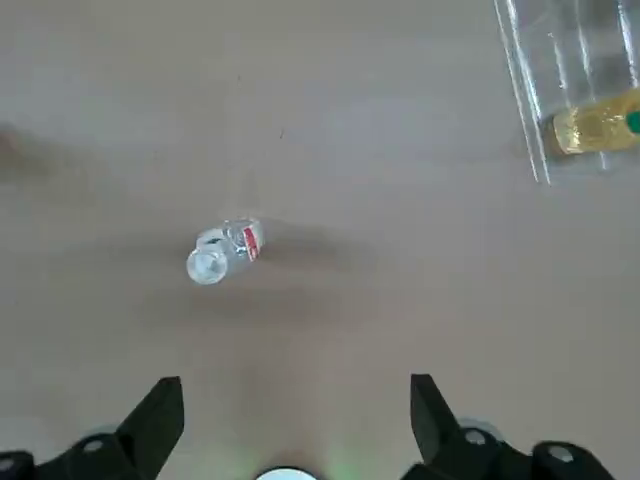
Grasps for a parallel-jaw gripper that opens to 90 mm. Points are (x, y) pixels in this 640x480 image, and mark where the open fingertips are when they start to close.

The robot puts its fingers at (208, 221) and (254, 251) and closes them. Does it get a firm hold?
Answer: No

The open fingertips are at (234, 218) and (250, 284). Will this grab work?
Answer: No

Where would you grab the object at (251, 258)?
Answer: [[207, 224], [228, 293]]

